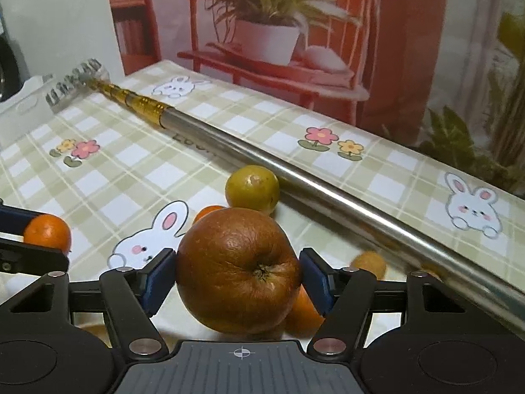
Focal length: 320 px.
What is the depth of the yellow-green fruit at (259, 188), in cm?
28.4
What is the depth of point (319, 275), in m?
0.107
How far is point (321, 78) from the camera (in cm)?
59.2
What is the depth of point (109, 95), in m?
0.510
